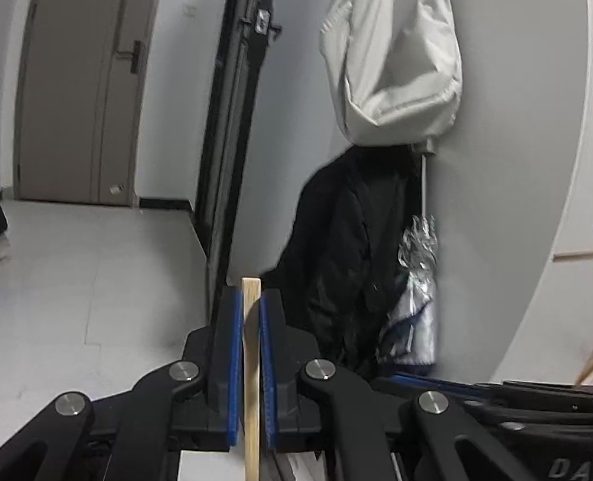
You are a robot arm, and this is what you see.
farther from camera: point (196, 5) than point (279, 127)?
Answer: yes
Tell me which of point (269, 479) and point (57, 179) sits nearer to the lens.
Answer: point (269, 479)
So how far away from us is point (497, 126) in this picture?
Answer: 381 millimetres
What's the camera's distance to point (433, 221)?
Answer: 483 millimetres
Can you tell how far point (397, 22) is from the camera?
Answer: 444 millimetres
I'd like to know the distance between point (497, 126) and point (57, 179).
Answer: 2378 millimetres
